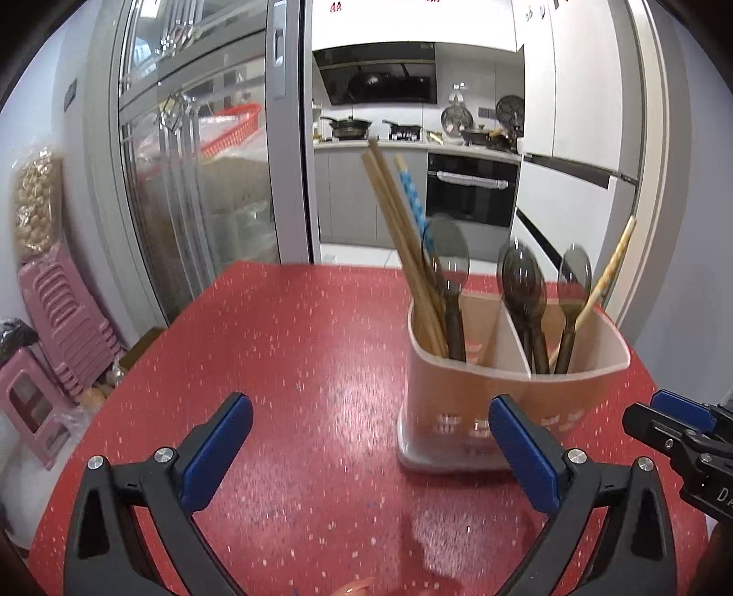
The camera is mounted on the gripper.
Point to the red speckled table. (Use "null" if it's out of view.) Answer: (298,348)
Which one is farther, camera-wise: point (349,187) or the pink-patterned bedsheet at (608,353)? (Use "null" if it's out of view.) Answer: null
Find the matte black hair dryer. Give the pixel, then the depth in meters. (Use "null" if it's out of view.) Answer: null
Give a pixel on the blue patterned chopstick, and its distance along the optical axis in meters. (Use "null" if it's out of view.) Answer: (412,201), 0.186 meters
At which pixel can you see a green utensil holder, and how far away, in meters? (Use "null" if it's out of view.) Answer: null
